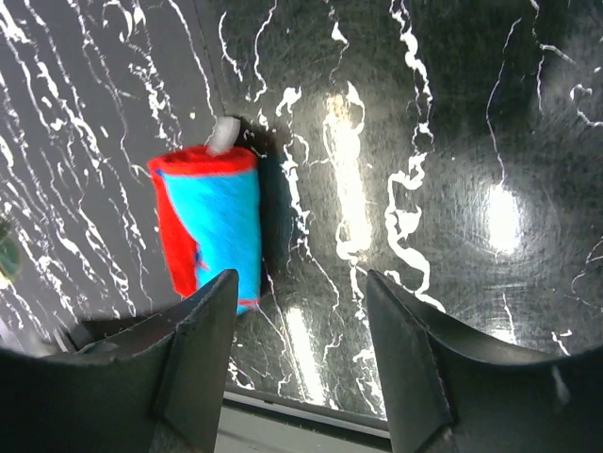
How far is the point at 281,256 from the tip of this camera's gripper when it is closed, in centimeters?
14.9

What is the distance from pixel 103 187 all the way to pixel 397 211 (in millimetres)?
280

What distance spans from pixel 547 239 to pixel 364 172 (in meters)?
0.11

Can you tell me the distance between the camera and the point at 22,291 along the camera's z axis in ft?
1.79

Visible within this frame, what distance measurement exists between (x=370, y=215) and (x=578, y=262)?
4.78 inches

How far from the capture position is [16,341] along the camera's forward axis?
2.146 feet

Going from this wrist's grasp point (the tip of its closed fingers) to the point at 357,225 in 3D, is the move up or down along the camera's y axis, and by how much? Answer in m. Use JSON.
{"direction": "up", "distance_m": 0.023}

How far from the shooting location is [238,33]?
22.8 centimetres

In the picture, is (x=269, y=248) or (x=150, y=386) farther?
(x=269, y=248)

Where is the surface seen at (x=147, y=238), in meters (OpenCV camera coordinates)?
(-0.154, 0.007, 0.358)

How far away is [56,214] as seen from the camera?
1.344ft

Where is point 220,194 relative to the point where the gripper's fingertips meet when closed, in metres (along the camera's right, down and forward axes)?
(-0.053, -0.043, 0.090)

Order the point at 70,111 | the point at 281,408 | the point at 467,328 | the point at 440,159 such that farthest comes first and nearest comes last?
the point at 281,408 > the point at 70,111 > the point at 440,159 > the point at 467,328

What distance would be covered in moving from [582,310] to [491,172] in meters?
0.10

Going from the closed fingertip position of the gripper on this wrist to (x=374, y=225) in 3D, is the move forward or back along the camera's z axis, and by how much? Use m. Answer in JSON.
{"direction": "forward", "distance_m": 0.100}

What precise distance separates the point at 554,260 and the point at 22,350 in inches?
32.40

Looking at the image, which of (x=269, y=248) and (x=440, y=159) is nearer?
(x=440, y=159)

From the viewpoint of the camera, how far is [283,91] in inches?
9.19

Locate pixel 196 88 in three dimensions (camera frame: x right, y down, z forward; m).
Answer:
(-0.077, -0.100, 0.259)

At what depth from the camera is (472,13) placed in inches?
6.91

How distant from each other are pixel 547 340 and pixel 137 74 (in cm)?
34.1

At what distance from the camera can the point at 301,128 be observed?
0.786 feet

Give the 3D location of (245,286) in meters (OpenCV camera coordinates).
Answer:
(-0.045, 0.042, 0.279)

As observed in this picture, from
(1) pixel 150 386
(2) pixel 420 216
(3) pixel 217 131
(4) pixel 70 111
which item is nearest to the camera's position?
(1) pixel 150 386

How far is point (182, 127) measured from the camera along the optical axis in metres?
0.28

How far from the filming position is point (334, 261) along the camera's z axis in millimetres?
277

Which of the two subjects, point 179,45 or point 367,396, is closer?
point 179,45
